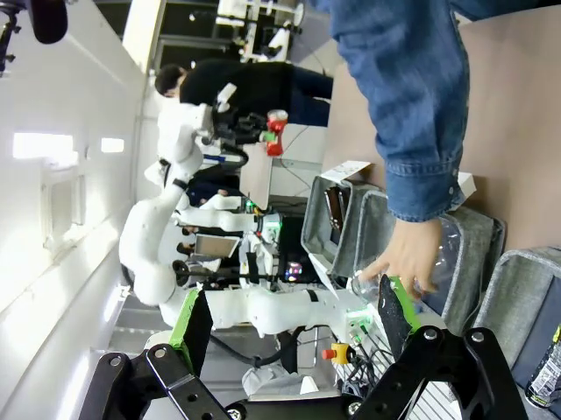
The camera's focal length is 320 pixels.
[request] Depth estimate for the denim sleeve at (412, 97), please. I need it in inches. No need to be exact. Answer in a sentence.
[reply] The range from the camera to the denim sleeve at (412, 97) is 11 inches.
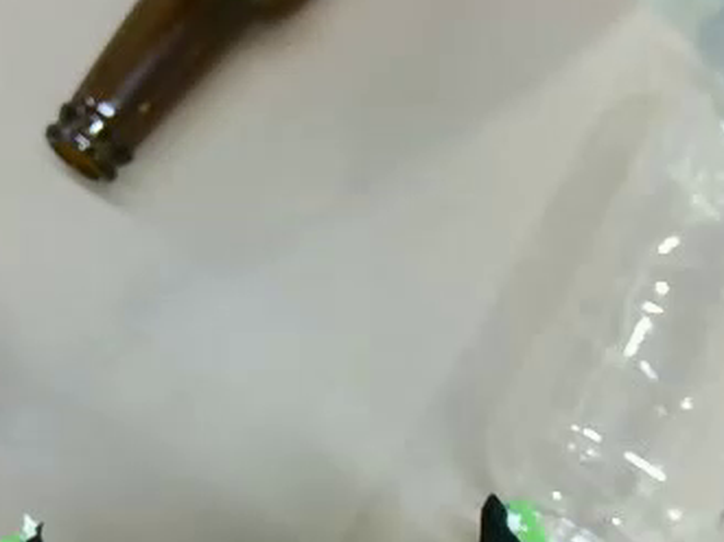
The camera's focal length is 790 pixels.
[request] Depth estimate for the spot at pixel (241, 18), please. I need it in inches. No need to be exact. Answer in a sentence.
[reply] The range from the camera to the spot at pixel (241, 18) is 10 inches.
